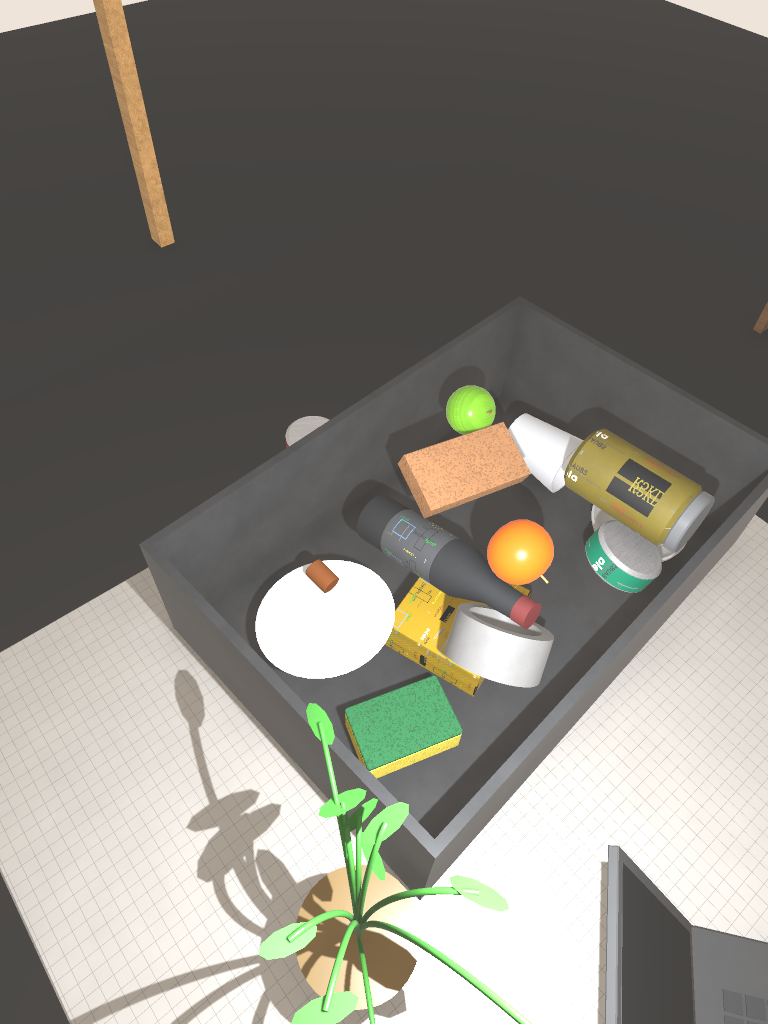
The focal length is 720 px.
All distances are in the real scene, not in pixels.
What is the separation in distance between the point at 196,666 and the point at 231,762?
12.1 centimetres

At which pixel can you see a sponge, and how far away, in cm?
(403, 726), 73.9 cm

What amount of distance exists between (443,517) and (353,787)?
422 millimetres

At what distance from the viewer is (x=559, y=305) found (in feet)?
8.567

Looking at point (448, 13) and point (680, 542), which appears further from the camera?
point (448, 13)

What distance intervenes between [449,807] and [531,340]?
615 millimetres

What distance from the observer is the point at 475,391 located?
33.72 inches

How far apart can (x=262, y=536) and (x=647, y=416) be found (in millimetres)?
509

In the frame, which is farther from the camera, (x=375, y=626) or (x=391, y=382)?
(x=391, y=382)

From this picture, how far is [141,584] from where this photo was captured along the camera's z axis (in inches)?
34.73

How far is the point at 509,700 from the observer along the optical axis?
80.1 centimetres

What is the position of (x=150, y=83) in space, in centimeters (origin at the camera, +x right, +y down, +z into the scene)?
(-118.0, -216.6, 364.5)

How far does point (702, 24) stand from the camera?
14.323ft

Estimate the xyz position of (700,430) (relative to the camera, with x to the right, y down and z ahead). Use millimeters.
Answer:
(385, -99, 877)

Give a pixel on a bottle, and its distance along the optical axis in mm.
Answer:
(441, 559), 773 mm

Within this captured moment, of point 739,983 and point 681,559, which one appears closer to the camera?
point 739,983

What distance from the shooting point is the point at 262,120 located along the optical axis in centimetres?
343.2

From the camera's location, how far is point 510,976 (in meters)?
0.644

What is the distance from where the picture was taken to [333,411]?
2246 millimetres
